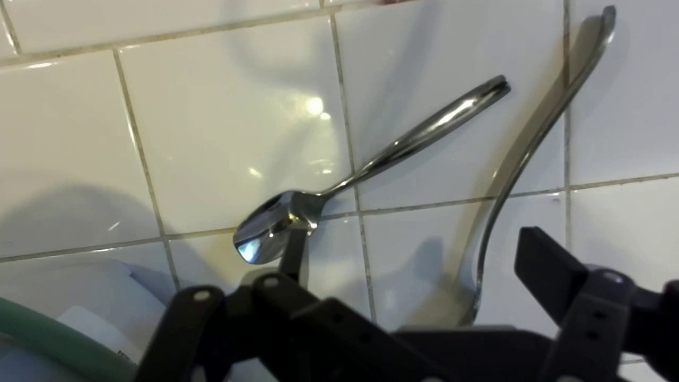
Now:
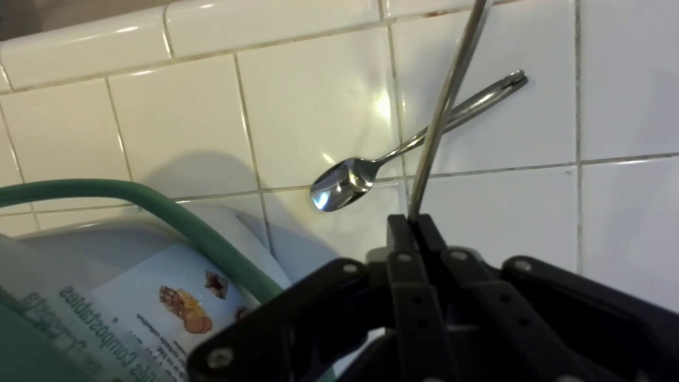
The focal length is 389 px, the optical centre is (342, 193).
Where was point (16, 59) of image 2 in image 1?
out of view
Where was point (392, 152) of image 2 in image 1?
[343, 181]
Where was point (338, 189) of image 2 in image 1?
[270, 235]
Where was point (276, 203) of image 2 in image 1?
[188, 254]
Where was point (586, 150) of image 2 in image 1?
[576, 173]
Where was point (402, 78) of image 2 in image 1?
[352, 84]
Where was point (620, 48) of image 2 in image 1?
[614, 49]
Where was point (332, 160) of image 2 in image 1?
[264, 193]
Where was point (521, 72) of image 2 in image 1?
[501, 77]
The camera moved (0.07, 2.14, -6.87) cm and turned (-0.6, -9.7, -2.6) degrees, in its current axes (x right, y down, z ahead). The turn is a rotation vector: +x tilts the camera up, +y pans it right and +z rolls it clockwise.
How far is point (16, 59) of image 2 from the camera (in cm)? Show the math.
Match in image 1: out of view, so can't triangulate
Depth ≈ 32.4 cm
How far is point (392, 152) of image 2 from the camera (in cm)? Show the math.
Match in image 1: (343, 181)
Lens distortion: small
Without the rotation = (343, 181) rotated by (0.6, 9.7, 2.6) degrees = (410, 178)
Disparity in y = 178 − 152 = 26 px
Pixels from centre = 178 − 193 = -15 px
Depth = (focal length × move down − pixels from centre × move ahead) / disparity = (389 × 2.14 − (-15) × (-6.87)) / 26 = (832.46 − 103.05) / 26 = 729.41 / 26 = 28.1 cm
